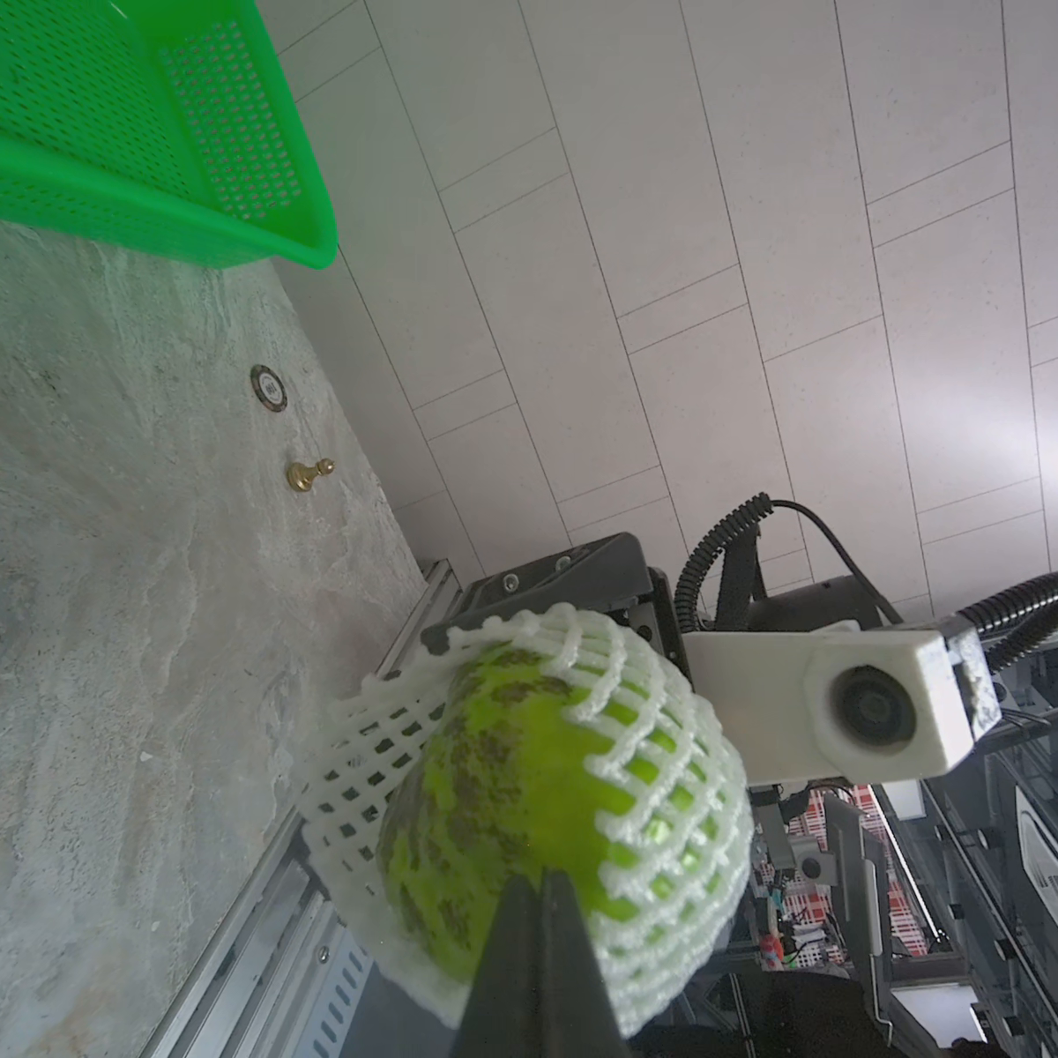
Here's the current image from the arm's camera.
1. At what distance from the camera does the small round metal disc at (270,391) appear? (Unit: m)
0.52 m
